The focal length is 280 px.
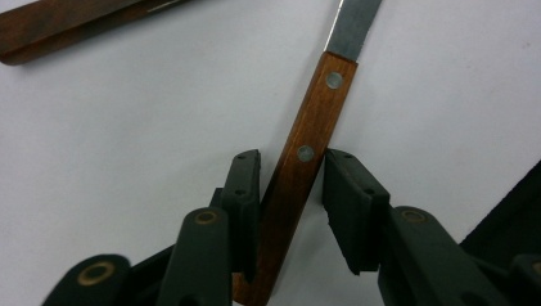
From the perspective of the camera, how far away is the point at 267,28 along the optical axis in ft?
0.351

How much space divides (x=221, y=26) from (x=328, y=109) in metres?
0.052

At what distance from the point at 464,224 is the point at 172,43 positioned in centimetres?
13.6

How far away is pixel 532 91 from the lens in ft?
0.354

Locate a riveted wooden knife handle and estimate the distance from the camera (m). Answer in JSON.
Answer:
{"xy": [300, 172], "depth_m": 0.093}

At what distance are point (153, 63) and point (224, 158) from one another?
4.6cm

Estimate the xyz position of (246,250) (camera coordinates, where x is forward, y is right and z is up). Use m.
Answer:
(0.070, -0.006, -0.025)

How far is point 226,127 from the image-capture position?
0.110 metres

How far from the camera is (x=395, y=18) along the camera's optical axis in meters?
0.106

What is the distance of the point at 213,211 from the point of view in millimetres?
68

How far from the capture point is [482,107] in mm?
109

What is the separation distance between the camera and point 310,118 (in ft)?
0.311

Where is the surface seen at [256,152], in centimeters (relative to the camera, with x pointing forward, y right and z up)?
(10.8, -0.5, 0.0)

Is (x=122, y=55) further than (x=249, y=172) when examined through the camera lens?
Yes

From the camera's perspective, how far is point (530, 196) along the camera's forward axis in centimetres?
11.0

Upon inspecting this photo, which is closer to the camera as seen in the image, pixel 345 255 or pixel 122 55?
pixel 345 255

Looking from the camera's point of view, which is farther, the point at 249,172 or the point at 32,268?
the point at 32,268

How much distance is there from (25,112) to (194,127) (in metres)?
0.068
